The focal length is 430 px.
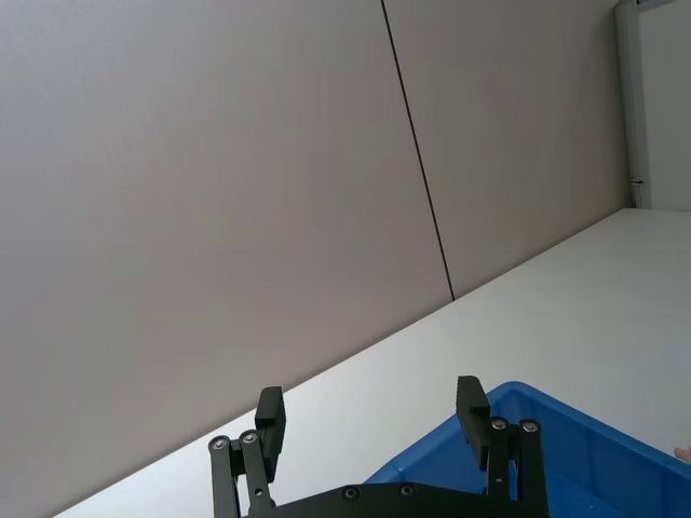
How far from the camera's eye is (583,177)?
2.375 feet

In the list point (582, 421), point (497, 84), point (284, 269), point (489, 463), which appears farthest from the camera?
point (497, 84)

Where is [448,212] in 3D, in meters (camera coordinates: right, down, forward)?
(0.147, -0.059, 0.618)

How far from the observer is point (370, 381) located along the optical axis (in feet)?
1.67

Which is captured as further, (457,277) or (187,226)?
(457,277)

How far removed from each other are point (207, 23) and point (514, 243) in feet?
1.74

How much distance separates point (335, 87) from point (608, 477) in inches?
18.35

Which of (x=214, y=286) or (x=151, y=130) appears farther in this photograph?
(x=214, y=286)

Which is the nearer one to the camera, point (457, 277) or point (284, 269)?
point (284, 269)

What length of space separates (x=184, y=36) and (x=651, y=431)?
22.42 inches

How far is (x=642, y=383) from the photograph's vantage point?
0.39 m

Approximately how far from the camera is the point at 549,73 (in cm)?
65.6

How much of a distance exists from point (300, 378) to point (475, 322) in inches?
9.57

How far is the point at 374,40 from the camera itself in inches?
21.04

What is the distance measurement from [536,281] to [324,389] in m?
0.35

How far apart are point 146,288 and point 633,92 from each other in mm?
790

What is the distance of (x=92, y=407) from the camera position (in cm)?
43.6

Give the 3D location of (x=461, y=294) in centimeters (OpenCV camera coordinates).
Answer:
(17.5, 6.4, 65.3)

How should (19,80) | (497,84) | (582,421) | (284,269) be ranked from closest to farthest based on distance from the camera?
1. (582,421)
2. (19,80)
3. (284,269)
4. (497,84)

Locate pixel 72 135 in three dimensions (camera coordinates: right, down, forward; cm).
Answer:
(-26.7, -11.4, 41.1)

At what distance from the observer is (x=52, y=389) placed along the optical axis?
418 millimetres

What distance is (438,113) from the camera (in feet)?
1.93

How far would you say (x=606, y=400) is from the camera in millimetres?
387
